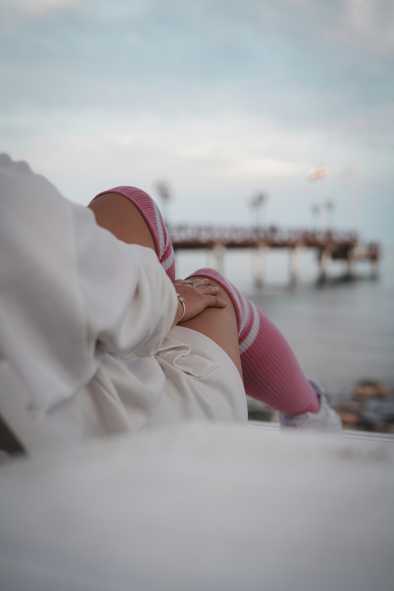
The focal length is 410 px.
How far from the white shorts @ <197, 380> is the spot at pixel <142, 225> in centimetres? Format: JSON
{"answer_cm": 34.7}
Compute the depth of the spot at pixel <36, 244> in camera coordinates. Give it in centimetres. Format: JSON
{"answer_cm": 48.2}
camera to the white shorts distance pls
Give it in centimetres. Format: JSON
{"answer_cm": 72.1}
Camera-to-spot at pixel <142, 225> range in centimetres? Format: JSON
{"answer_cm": 86.1}
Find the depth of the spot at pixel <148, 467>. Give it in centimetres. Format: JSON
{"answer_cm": 37.4}
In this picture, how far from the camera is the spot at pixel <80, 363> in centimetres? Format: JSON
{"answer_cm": 50.8}
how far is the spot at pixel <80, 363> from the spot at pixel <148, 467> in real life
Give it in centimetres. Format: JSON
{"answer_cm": 18.3}
